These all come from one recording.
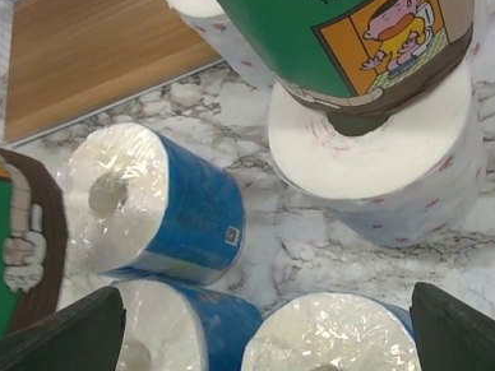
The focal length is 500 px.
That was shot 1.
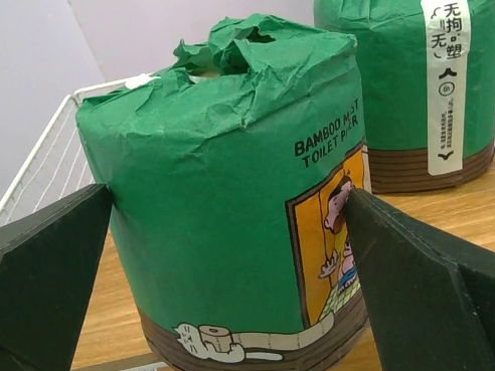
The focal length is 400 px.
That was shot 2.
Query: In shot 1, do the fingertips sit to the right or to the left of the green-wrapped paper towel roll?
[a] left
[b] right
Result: [a] left
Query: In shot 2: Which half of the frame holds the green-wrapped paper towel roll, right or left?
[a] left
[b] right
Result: [b] right
